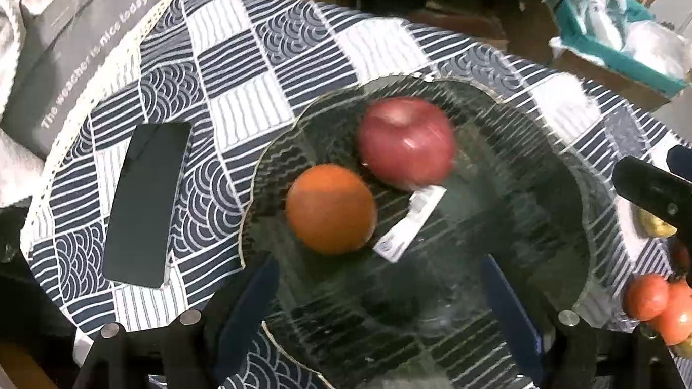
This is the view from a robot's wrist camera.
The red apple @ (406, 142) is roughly 70 mm across.
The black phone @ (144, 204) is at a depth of 216 mm.
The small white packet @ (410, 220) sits 243 mm from the camera.
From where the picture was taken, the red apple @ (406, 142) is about 205 mm away.
